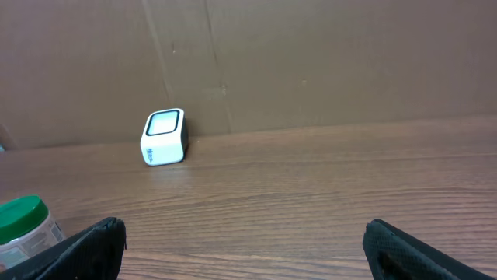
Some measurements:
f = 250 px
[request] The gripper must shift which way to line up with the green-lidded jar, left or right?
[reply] left
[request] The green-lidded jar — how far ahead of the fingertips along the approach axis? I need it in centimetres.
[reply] 16.6 centimetres
